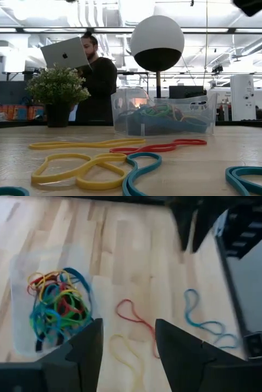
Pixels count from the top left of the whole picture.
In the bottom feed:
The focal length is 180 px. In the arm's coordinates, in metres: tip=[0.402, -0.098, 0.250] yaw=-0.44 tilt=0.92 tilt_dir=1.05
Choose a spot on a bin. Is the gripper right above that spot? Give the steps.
Bin: at (20, 277)
Going straight down, the gripper lands at: (107, 378)
Gap right in the image ≈ -0.202 m
Gap up in the image ≈ 0.204 m
Image right, in the arm's axes = (cos(yaw), sin(yaw)) = (cos(-0.44), sin(-0.44)) = (0.905, -0.426)
Image up, in the arm's axes = (-sin(yaw), cos(yaw)) = (0.426, 0.905)
Move = gap right * image right + gap up * image up = -0.202 * (0.905, -0.426) + 0.204 * (0.426, 0.905) = (-0.096, 0.271) m
Target = tip + move = (0.402, -0.098) + (-0.096, 0.271) = (0.306, 0.173) m
Length of the move = sqrt((-0.096)^2 + 0.271^2) = 0.288 m
Lined up (within 0.02 m)? 0.288 >= 0.02, so no
